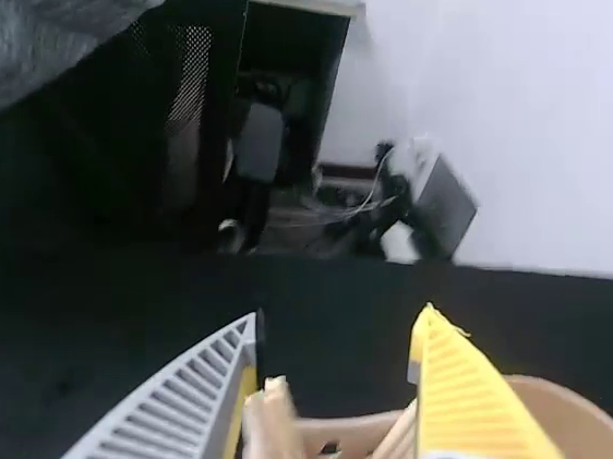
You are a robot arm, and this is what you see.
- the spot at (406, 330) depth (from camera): 46.0 centimetres
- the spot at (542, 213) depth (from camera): 94.4 centimetres
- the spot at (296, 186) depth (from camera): 156.9 centimetres
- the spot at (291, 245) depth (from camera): 144.0 centimetres
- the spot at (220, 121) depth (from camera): 54.3 centimetres
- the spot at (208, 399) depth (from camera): 9.5 centimetres
